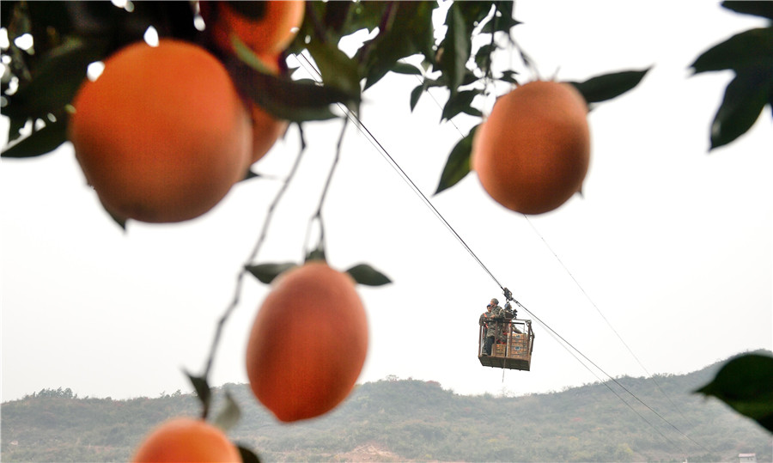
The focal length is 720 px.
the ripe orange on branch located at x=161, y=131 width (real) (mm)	79
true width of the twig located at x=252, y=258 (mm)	3
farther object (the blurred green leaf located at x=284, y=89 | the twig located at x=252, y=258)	twig
